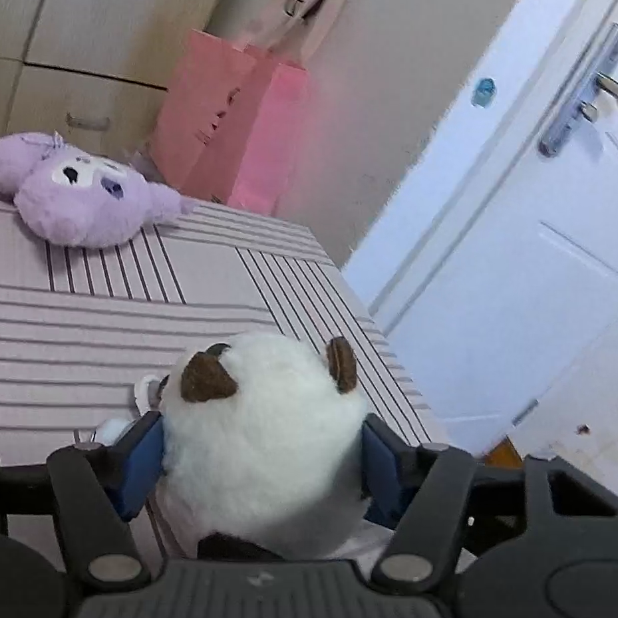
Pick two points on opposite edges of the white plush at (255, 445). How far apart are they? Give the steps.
True size ≈ 5.4 cm
Endpoints: (166, 443), (360, 448)
Size in the image = √((360 − 166)² + (448 − 443)²) = 194 px
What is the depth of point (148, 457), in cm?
12.3
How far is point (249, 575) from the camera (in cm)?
5.8
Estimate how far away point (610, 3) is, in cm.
41.2
